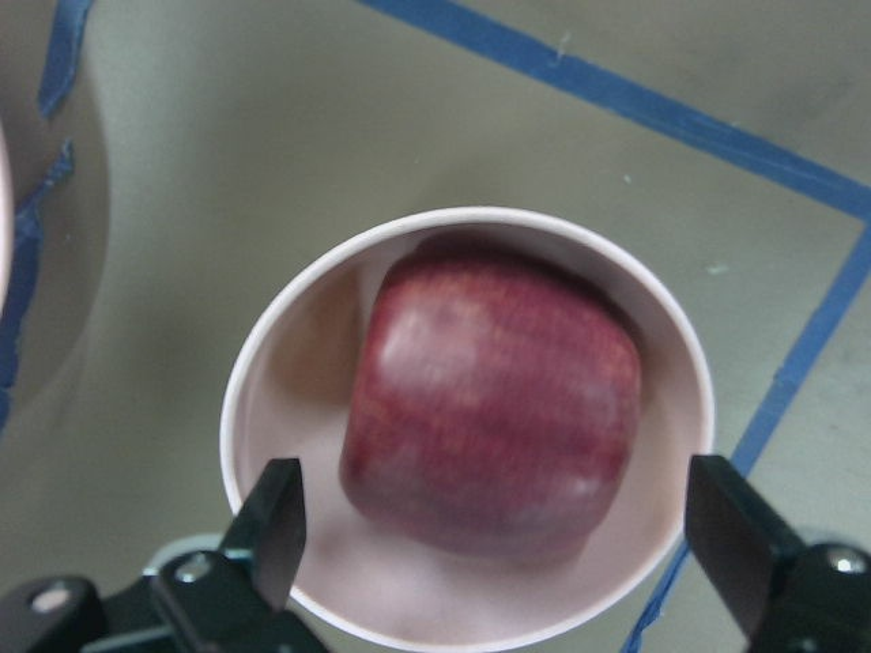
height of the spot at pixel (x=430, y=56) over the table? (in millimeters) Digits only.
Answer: 0
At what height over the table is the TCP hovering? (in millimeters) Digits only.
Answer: 53
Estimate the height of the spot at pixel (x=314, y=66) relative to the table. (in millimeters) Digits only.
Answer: 0
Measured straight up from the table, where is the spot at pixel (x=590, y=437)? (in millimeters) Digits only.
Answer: 67
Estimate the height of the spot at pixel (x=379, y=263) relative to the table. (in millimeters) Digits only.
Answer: 31
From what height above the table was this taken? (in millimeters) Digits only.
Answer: 192
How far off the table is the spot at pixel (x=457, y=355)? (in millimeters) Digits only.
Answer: 62
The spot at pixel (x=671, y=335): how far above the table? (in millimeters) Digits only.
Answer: 44
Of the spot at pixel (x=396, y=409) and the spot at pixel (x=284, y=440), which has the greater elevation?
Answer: spot at pixel (x=396, y=409)
